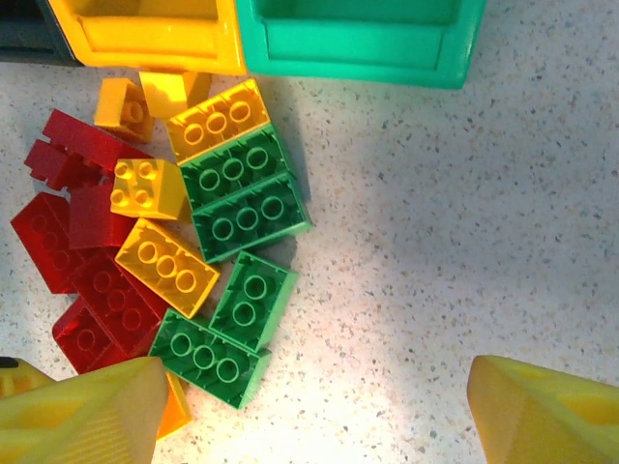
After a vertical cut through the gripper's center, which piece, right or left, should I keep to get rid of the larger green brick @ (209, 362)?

right

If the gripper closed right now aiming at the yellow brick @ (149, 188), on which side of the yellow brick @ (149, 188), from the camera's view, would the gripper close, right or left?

right

